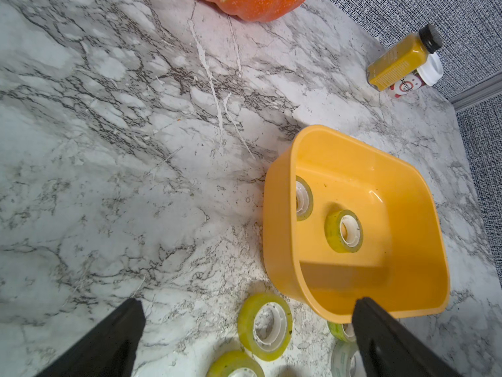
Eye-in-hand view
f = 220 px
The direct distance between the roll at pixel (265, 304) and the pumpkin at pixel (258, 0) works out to 27.8 centimetres.
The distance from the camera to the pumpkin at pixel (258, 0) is 23.0 centimetres.
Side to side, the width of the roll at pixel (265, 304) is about 4.9 centimetres.
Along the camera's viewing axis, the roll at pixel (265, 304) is 19.1 centimetres out.
